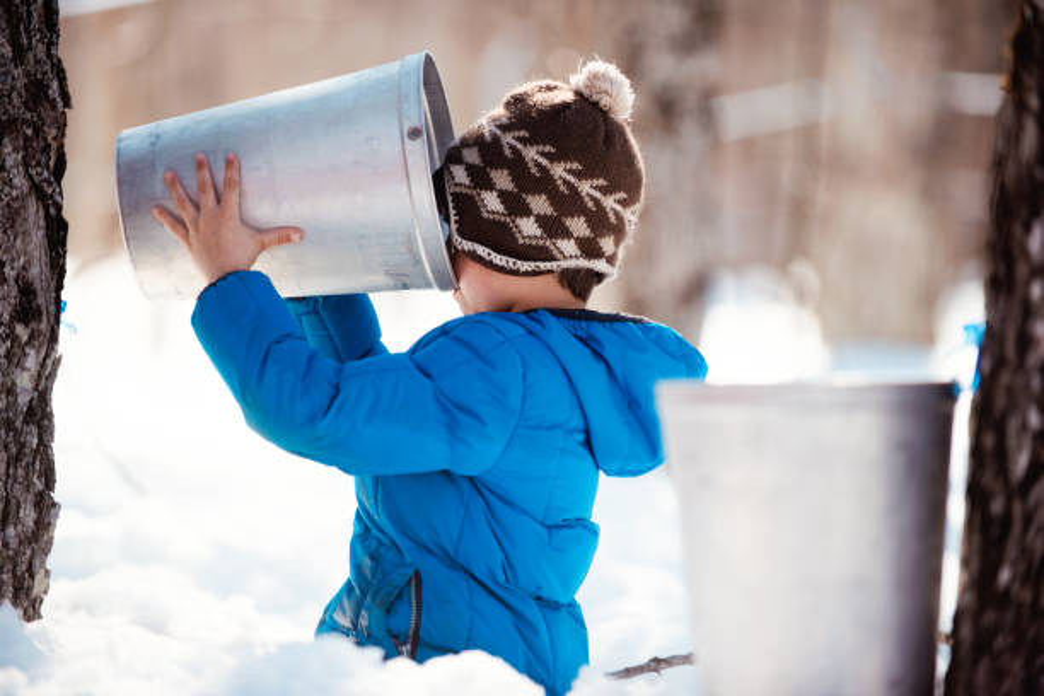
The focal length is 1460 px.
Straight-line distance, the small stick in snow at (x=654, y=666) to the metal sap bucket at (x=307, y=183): 1.6 ft.
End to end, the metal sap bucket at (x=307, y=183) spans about 0.9 ft.
